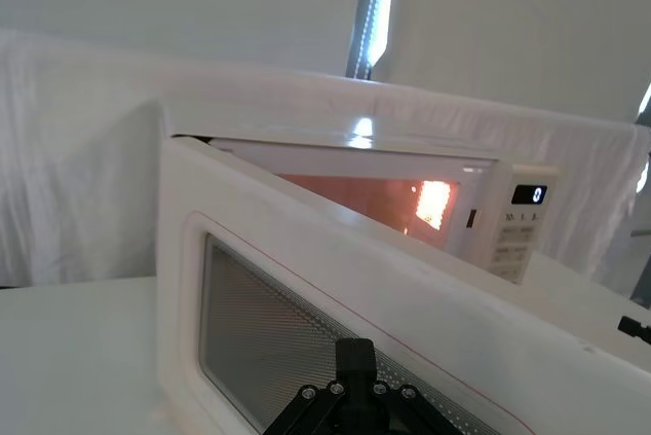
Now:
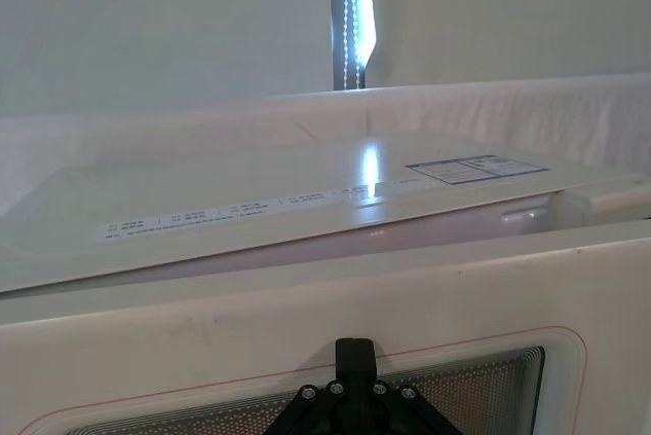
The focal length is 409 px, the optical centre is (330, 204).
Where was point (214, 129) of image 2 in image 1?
[268, 87]
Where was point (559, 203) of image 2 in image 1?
[495, 166]
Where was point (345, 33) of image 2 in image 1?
[363, 36]
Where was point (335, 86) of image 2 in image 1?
[346, 76]
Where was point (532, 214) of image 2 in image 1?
[480, 170]
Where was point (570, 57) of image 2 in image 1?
[530, 92]
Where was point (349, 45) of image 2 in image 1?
[365, 46]
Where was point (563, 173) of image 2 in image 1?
[501, 154]
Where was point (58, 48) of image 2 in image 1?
out of view
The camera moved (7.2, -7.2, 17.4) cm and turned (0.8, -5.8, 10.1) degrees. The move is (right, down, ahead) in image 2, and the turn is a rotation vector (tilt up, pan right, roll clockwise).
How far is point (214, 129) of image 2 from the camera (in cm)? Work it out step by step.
Same point in image 1: (268, 87)
Lens distortion: small
With the camera's turn undone = (268, 87) rotated by (-0.8, 5.8, -10.1) degrees = (291, 103)
Disparity in x = 291 - 214 = 77 px
Pixels from centre = 291 - 330 = -39 px
Depth = (focal length * move right - pixels from centre * move ahead) / disparity = (409 * 7.2 - (-39) * 17.4) / 77 = (2944.8 - (-678.6)) / 77 = 3623.4 / 77 = 47.1 cm
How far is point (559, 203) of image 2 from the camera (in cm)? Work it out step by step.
Same point in image 1: (495, 166)
Lens distortion: small
With the camera's turn undone = (495, 166) rotated by (-0.8, 5.8, -10.1) degrees = (535, 137)
Disparity in y = 137 - 203 = -66 px
Pixels from centre = 137 - 204 = -67 px
Depth = (focal length * move down - pixels from centre * move ahead) / disparity = (409 * (-7.2) - (-67) * 17.4) / (-66) = (-2944.8 - (-1165.8)) / (-66) = -1779 / (-66) = 27.0 cm
